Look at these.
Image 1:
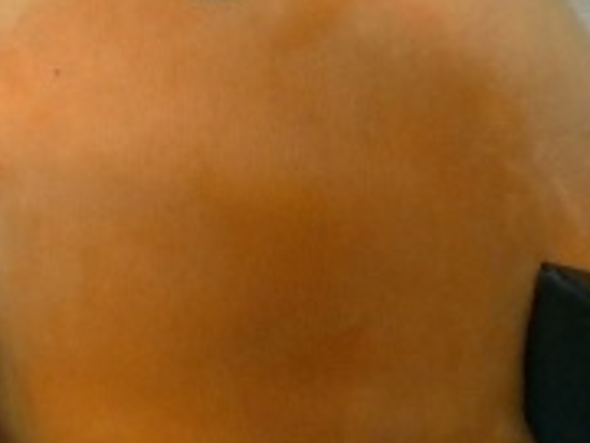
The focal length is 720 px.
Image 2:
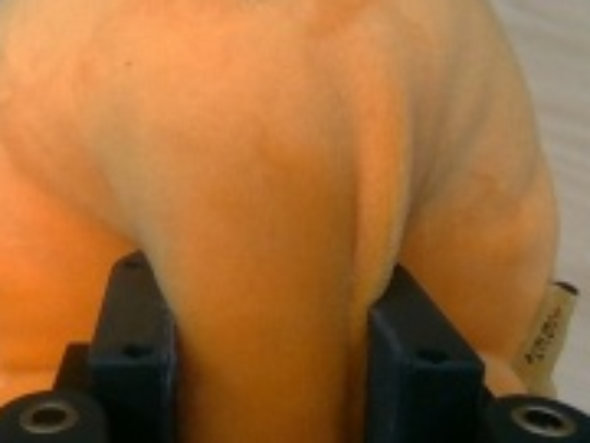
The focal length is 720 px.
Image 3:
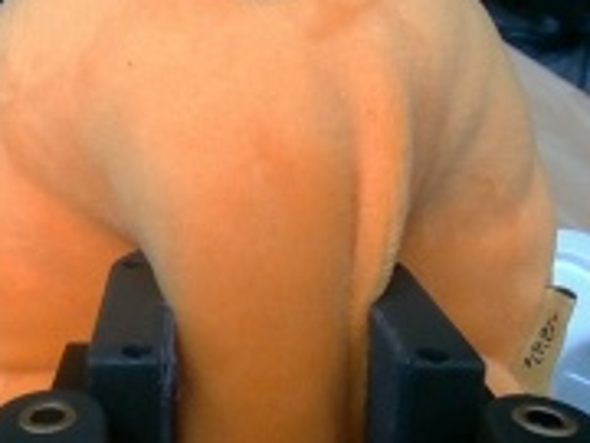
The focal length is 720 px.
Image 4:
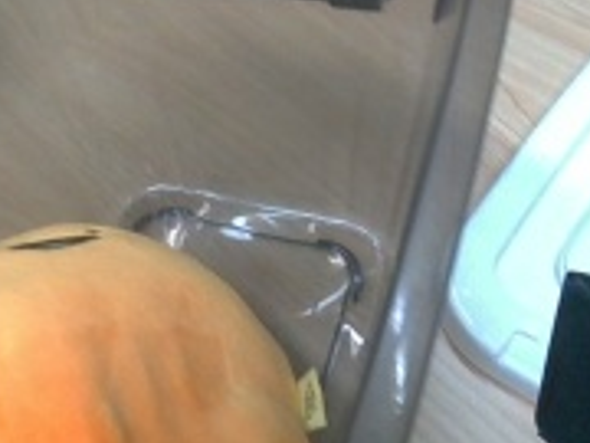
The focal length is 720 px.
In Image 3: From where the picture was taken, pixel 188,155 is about 83 mm away.
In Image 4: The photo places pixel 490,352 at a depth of 267 mm.
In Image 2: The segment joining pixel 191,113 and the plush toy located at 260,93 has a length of 8 mm.
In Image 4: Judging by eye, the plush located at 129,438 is 143 mm from the camera.
